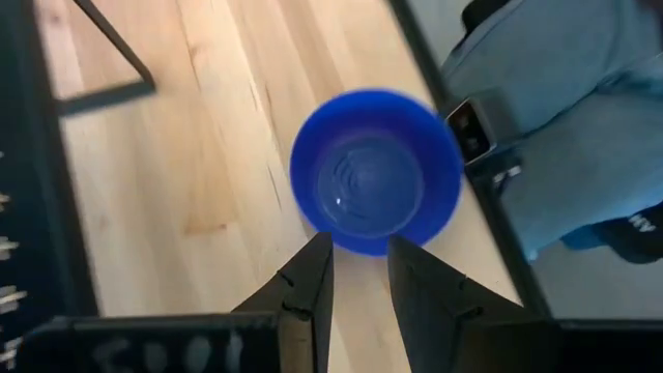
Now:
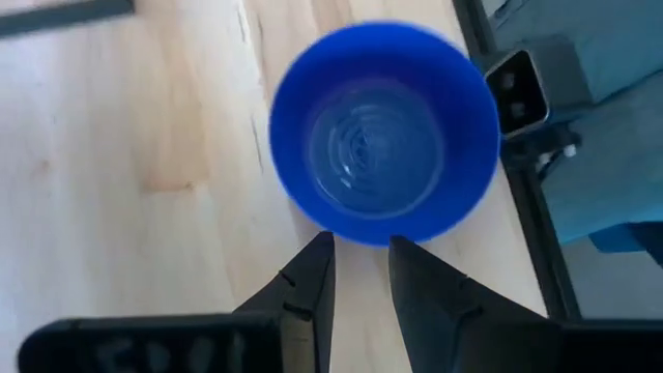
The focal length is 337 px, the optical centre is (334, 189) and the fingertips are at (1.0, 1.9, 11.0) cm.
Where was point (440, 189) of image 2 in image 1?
[422, 208]
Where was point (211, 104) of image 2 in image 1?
[235, 159]
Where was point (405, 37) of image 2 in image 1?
[384, 102]
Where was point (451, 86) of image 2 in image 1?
[421, 131]
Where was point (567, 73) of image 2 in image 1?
[502, 115]
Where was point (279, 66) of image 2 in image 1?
[288, 126]
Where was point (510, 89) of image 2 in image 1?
[466, 127]
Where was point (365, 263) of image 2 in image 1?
[365, 272]
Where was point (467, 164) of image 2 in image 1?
[440, 187]
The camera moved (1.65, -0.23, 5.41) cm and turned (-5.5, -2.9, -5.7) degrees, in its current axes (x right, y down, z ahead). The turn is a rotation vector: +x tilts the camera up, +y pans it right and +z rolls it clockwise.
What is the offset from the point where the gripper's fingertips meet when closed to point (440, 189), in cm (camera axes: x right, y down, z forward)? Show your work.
Match in image 1: (422, 208)
Lens distortion: small
Corrected for the turn = (422, 208) rotated by (5.5, 2.9, 5.7) degrees = (440, 185)
Parallax in y = 185 − 189 = -4 px, too small to triangulate
Depth ≈ 20.1 cm
Right of the camera = (x − centre x) × depth ÷ focal length = (440 − 334) × 20.1 ÷ 337 = 6.3 cm
Down from the camera = (y − centre y) × depth ÷ focal length = (189 − 189) × 20.1 ÷ 337 = 0.0 cm
Offset = (right, down, depth) − fingertips = (6.3, 0.0, 20.1) − (1.0, 1.9, 11.0) = (5.3, -1.9, 9.1) cm
Would the fingertips close on that exact spot? no
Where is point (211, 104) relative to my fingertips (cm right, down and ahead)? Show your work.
Match in image 1: (235, 159)
Lens distortion: small
Corrected for the turn = (235, 159) rotated by (5.5, 2.9, 5.7) degrees = (257, 118)
Parallax in x = 257 − 211 = 46 px
Pixels from centre = 257 − 334 = -77 px
Depth = (focal length × move right − pixels from centre × move ahead) ÷ parallax = (337 × 1.65 − (-77) × 5.41) ÷ 46 = (556.05 − (-416.57)) ÷ 46 = 972.62 ÷ 46 = 21.1 cm
Right of the camera = (x − centre x) × depth ÷ focal length = (211 − 334) × 21.1 ÷ 337 = -7.7 cm
Down from the camera = (y − centre y) × depth ÷ focal length = (104 − 189) × 21.1 ÷ 337 = -5.3 cm
Offset = (right, down, depth) − fingertips = (-7.7, -5.3, 21.1) − (1.0, 1.9, 11.0) = (-8.7, -7.2, 10.1) cm
Would the fingertips close on that exact spot? no
